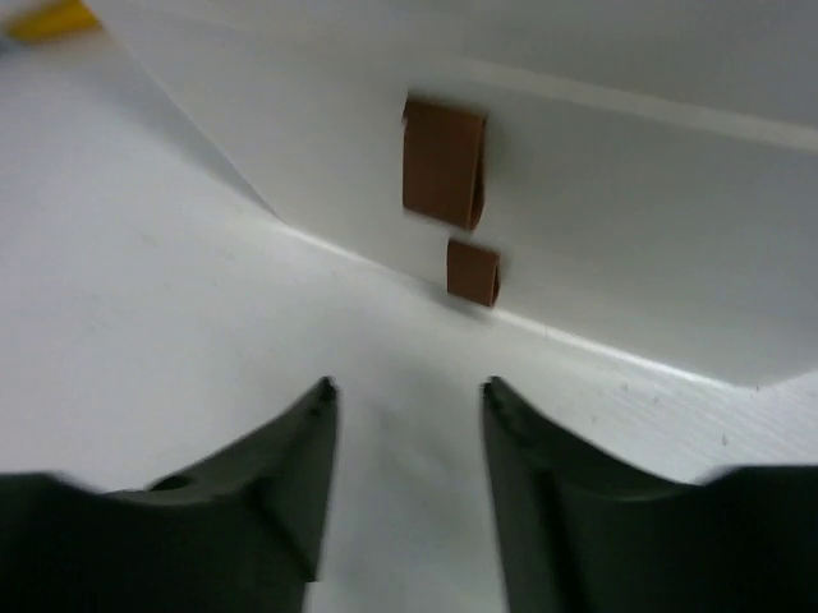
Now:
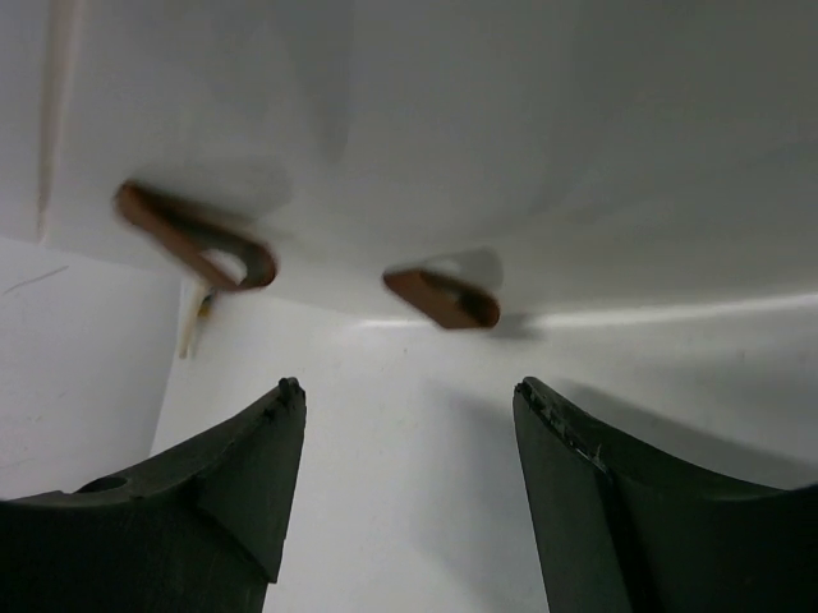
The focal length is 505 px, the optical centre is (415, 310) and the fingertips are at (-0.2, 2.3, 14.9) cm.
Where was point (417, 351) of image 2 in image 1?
[350, 283]
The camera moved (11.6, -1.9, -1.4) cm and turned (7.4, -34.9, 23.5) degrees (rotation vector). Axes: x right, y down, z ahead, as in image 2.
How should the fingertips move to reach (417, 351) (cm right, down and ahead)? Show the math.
In image 1: (350, 283)
Lens distortion: small
Without the rotation = (350, 283) rotated by (-7.4, 34.9, -23.5) degrees = (678, 311)
Shift in x = 678 - 417 = 261 px
Pixels from centre = 678 - 415 = 263 px
Depth = (focal length * move right - pixels from centre * move ahead) / shift = (505 * 11.6 - 263 * (-1.4)) / 261 = (5858 - (-368.2)) / 261 = 6226.2 / 261 = 23.9 cm
Right of the camera = (x - centre x) * depth / focal length = (417 - 415) * 23.9 / 505 = 0.1 cm
Down from the camera = (y - centre y) * depth / focal length = (351 - 310) * 23.9 / 505 = 1.9 cm
Offset = (right, down, depth) - fingertips = (0.1, 1.9, 23.9) - (-0.2, 2.3, 14.9) = (0.3, -0.4, 9.0) cm
Between the fingers? no
